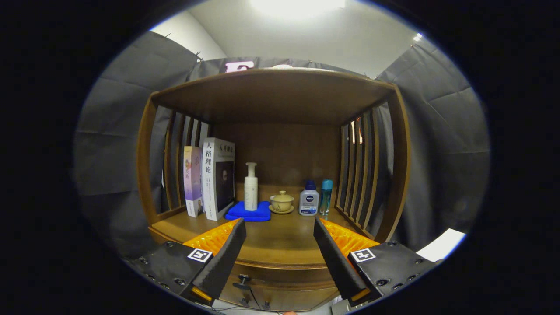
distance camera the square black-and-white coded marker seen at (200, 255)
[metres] Its depth is about 0.06 metres.
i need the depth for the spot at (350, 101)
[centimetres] Looks like 29 centimetres.
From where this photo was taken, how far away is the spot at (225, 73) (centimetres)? That's 20 centimetres.
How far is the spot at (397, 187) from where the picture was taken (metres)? 0.18 metres from the camera.
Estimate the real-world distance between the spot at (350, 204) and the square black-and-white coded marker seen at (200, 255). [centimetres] Roughly 43 centimetres.
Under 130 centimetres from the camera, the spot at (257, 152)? yes
